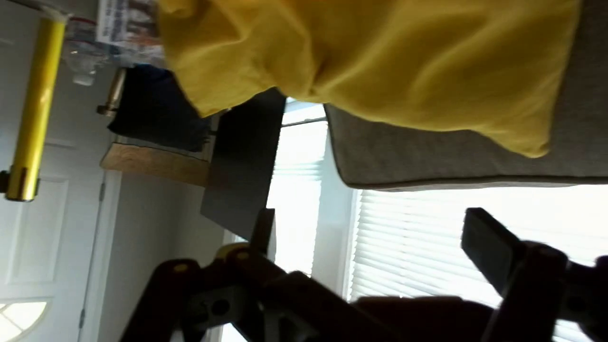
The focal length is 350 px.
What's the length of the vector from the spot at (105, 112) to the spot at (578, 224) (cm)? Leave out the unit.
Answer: 155.4
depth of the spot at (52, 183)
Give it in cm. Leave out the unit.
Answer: 204.0
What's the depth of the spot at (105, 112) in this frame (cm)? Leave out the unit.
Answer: 139.1
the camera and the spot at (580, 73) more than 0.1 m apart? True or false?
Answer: true
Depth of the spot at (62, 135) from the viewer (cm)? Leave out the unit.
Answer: 202.8
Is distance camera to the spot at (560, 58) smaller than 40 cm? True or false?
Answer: true
